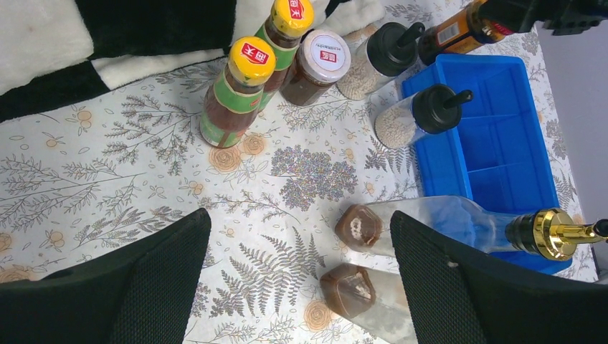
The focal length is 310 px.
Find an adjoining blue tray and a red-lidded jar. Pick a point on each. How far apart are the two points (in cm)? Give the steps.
Adjoining blue tray: at (482, 160), depth ≈ 55.5 cm
Red-lidded jar: at (320, 67), depth ≈ 34.5 cm
Offset in the image plane ≈ 31.8 cm
Depth offset = 55.5 - 34.5 = 21.0 cm
Distance = sqrt(offset in the image plane^2 + depth offset^2) = sqrt(31.8^2 + 21.0^2) = 38.1 cm
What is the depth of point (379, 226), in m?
0.35
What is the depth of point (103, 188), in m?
0.33
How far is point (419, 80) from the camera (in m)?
0.46
